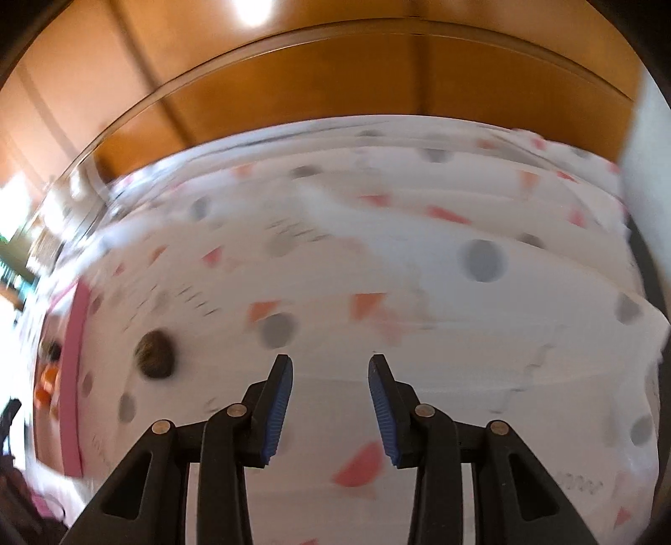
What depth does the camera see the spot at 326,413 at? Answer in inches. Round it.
6

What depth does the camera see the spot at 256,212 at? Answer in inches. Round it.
11

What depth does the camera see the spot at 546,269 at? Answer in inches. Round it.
5

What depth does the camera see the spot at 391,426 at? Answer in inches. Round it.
3

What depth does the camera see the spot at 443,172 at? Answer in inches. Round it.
8

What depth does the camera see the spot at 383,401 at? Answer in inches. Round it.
3

